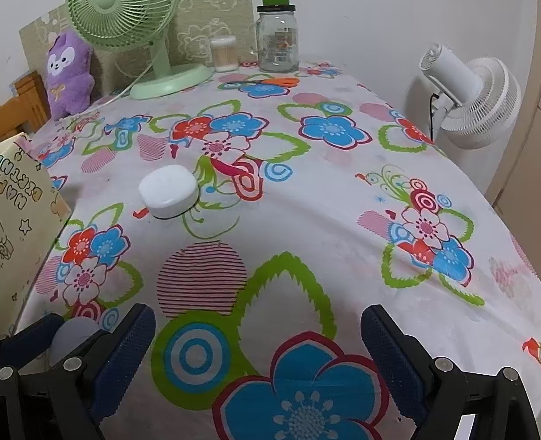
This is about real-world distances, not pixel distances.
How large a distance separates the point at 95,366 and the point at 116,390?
13 millimetres

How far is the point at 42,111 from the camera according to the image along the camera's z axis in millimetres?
468

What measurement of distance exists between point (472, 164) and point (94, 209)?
48.40 inches

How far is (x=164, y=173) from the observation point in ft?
0.694

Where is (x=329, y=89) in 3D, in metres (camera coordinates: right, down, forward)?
(0.095, -0.210, 0.390)

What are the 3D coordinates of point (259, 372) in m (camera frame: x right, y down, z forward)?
(-0.005, 0.076, 0.119)

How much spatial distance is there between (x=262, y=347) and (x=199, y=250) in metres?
0.078

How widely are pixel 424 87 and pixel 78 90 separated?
3.005 ft

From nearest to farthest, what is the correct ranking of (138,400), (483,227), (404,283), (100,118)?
(138,400) < (404,283) < (483,227) < (100,118)

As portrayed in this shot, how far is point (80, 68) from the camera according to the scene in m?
0.409

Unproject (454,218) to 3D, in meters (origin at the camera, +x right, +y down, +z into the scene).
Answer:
(0.154, -0.004, 0.188)

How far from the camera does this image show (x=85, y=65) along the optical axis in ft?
1.367

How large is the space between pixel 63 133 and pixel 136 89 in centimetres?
16.7

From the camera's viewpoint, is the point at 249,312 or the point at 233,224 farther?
the point at 233,224

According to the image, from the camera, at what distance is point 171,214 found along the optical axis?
0.196m

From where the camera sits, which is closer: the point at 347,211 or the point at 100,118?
the point at 347,211

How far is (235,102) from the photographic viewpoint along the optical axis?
1.174 ft

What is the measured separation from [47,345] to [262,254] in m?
0.157

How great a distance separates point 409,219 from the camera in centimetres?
18.8

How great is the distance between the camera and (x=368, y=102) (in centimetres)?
35.4

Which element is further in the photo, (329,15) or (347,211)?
(329,15)

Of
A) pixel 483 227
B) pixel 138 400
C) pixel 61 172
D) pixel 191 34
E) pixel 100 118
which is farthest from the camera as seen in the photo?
pixel 191 34

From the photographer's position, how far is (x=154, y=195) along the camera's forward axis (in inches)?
7.65
